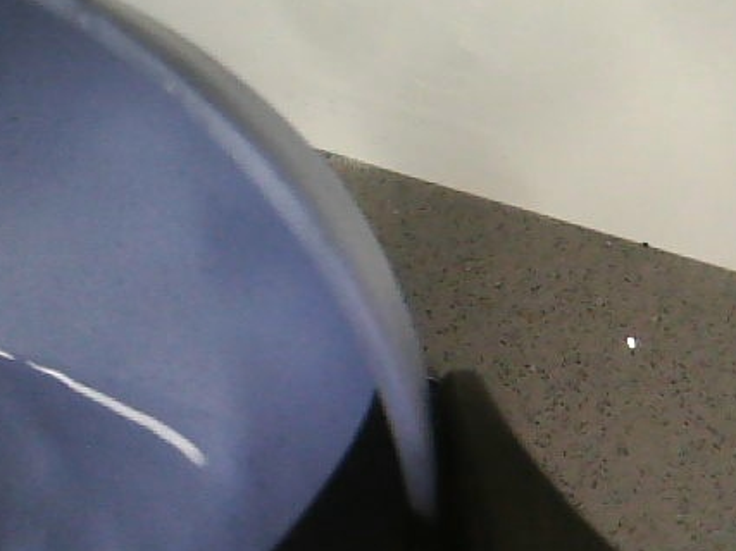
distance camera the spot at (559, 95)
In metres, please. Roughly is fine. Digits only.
0.37
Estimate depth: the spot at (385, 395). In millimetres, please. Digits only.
103
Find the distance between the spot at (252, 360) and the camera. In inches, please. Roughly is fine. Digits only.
6
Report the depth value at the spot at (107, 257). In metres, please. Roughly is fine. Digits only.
0.15
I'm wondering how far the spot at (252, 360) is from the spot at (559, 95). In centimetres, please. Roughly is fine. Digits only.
26
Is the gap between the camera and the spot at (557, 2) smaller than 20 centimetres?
No
